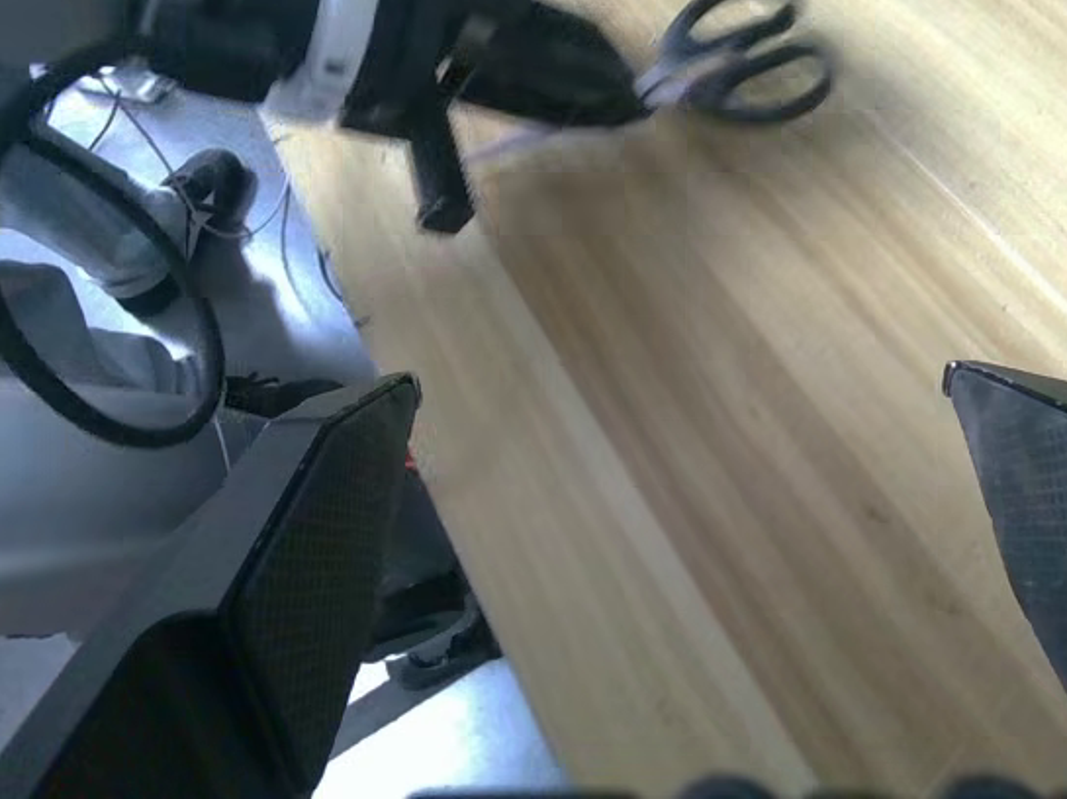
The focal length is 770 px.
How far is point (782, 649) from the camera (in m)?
0.218
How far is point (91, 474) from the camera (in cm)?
28.3
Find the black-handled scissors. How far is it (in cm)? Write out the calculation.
Pixel: (735, 55)
Opposite edges: (665, 34), (832, 66)
Size in pixels = √((832 − 665)² + (66 − 34)²) = 170 px
Real size ≈ 6.7 cm
Distance = focal length × real size / size in pixels = 770 × 6.7 / 170 = 30.3 cm
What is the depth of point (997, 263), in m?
0.257
